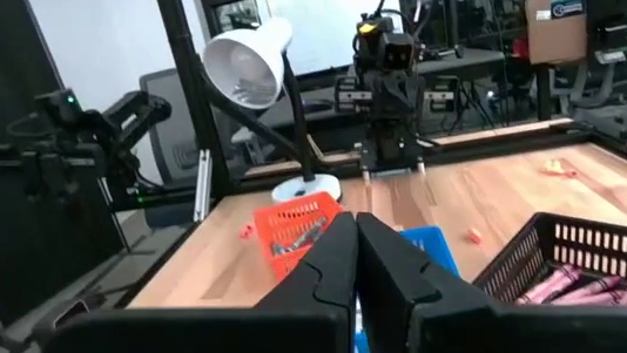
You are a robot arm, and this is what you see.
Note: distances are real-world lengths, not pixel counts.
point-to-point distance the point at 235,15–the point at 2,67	2.00 meters.
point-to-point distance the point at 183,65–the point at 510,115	3.39 meters.
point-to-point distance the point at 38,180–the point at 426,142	0.73 meters.
